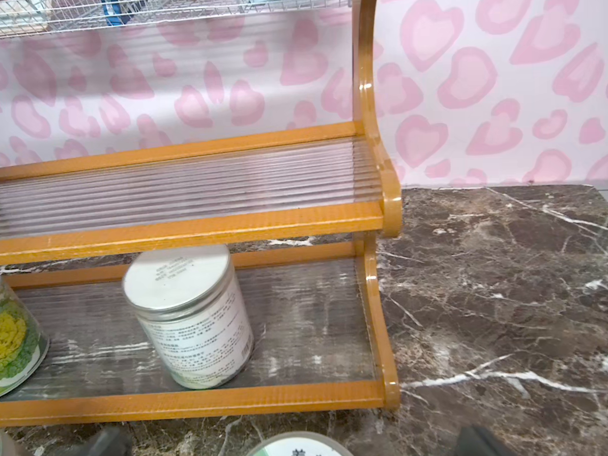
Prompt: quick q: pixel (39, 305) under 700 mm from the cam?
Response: yes

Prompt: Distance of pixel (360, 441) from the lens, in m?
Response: 0.266 m

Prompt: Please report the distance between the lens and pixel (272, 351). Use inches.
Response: 13.2 in

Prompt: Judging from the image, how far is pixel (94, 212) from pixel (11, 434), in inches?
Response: 8.5 in

